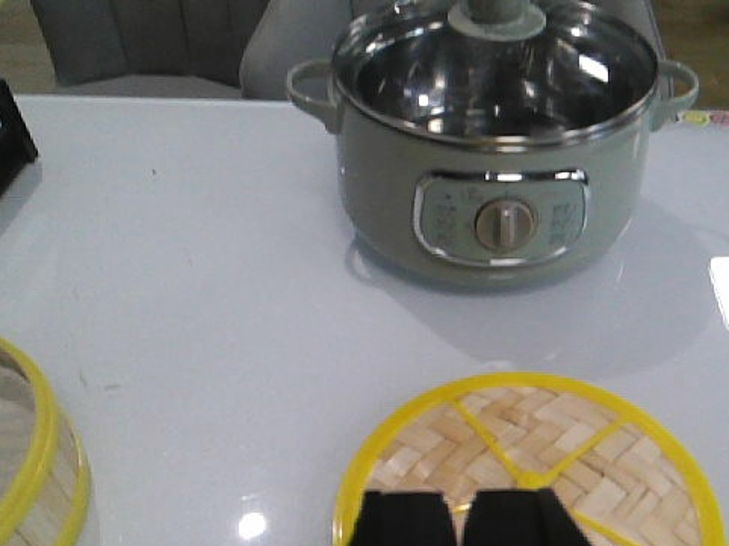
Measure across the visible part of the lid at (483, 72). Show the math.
Real size: about 23.0 cm
Edge pixels: (335, 72), (657, 72)
Size in the image = 657 - 335 = 322 px
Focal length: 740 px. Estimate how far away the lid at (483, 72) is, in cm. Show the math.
Distance from the camera = focal length * real size / size in the image = 740 * 23.0 / 322 = 52.9 cm
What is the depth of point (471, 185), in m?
0.485
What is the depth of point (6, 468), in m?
0.425
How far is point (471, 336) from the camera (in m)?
0.550
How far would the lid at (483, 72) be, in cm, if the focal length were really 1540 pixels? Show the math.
Distance from the camera = focal length * real size / size in the image = 1540 * 23.0 / 322 = 110.0 cm
